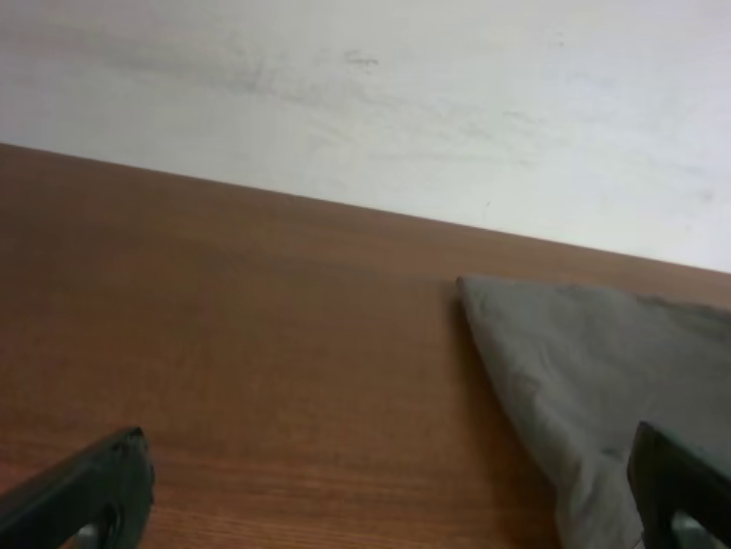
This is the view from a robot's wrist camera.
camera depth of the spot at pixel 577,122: 552 millimeters
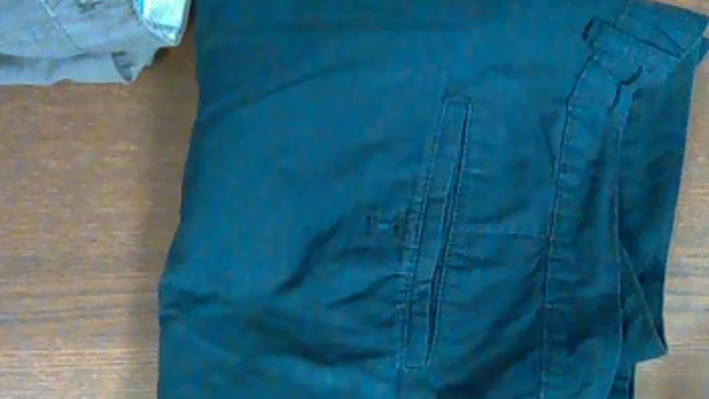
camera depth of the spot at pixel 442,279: 325 millimeters
